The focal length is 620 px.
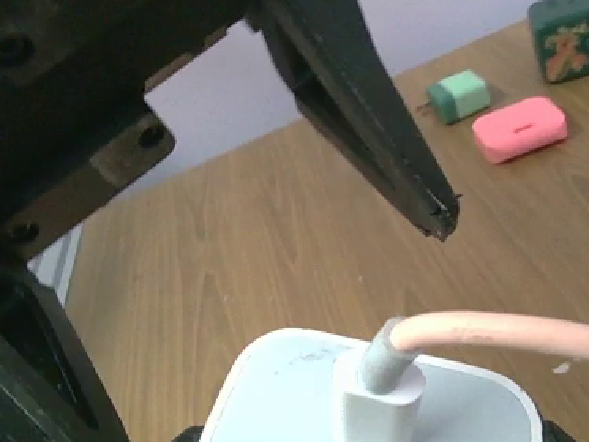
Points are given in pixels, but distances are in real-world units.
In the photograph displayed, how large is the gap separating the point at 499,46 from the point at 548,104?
0.18 m

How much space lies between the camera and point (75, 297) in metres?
0.56

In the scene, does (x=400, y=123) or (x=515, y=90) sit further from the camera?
(x=515, y=90)

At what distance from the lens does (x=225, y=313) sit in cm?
45.2

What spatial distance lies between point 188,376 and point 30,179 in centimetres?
28.4

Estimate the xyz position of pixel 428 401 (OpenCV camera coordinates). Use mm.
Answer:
(18, 24, 79)

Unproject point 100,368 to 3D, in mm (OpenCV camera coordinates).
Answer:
(-140, 108, 462)

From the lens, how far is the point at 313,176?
56.2cm

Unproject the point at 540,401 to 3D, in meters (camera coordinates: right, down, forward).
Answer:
(0.122, 0.089, 0.290)

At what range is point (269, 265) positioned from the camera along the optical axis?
0.48m

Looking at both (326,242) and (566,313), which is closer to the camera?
(566,313)

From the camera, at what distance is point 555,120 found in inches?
17.69

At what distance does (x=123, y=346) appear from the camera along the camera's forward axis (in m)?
0.47

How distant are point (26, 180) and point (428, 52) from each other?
24.60 inches

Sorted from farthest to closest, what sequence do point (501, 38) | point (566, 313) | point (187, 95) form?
point (187, 95) → point (501, 38) → point (566, 313)

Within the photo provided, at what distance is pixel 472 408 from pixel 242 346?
34.8 centimetres

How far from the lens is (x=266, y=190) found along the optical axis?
1.898 ft

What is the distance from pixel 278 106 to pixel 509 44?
10.33 inches

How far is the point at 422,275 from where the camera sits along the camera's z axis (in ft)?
1.31

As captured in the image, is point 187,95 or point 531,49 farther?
point 187,95

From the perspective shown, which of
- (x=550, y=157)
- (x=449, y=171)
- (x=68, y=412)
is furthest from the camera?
(x=449, y=171)

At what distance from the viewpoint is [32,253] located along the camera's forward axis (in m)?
0.16

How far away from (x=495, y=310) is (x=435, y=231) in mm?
261
